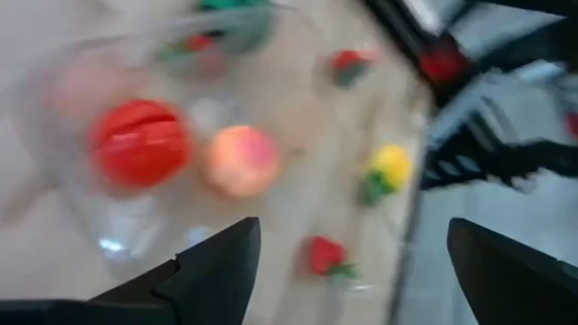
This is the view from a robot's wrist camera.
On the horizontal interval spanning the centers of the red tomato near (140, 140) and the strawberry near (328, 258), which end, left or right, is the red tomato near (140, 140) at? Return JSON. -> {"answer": "left"}
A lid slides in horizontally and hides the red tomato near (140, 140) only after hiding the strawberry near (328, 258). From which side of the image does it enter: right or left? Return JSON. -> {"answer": "right"}
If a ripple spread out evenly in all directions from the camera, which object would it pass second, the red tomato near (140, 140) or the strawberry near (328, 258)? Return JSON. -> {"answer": "the strawberry"}
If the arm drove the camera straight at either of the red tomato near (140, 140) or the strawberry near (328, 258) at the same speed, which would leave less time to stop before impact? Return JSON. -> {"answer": "the red tomato"}
